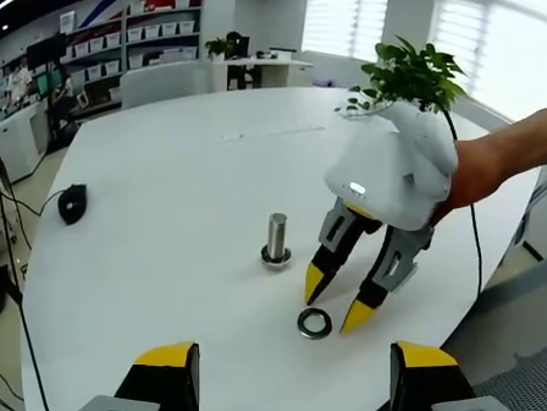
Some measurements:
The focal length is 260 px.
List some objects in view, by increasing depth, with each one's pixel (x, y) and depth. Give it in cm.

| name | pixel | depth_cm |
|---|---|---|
| black computer mouse | [72, 203] | 32.1 |
| green potted plant | [424, 78] | 72.3 |
| green potted plant | [217, 49] | 226.8 |
| white storage bin | [186, 27] | 282.3 |

